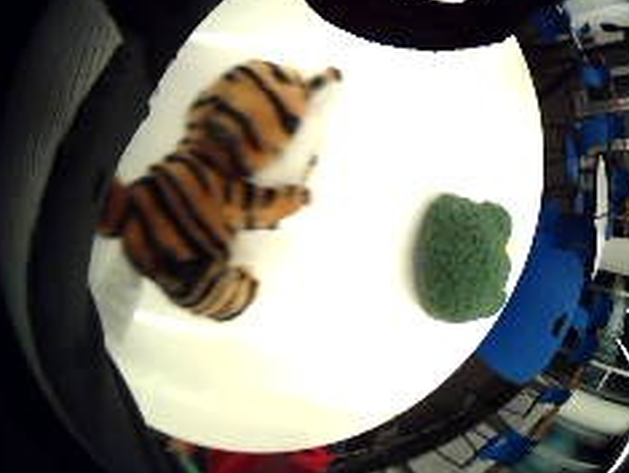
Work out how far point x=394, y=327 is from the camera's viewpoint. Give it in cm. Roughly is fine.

approx. 20 centimeters

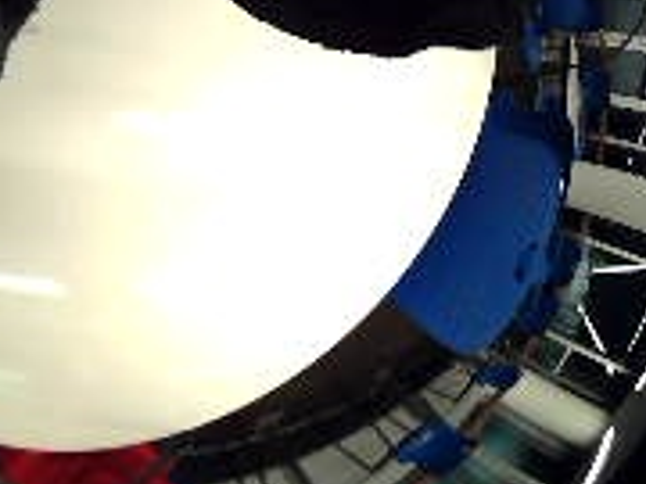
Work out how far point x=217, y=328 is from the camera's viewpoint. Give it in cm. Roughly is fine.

approx. 16 centimeters

